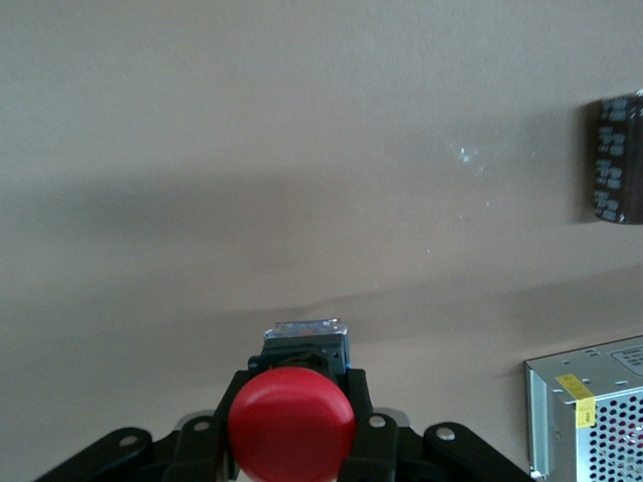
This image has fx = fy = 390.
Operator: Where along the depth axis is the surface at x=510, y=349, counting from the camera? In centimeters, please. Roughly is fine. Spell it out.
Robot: twenty-three centimetres
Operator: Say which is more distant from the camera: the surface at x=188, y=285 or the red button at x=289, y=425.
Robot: the surface at x=188, y=285
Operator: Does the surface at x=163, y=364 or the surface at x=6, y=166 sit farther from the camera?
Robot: the surface at x=163, y=364
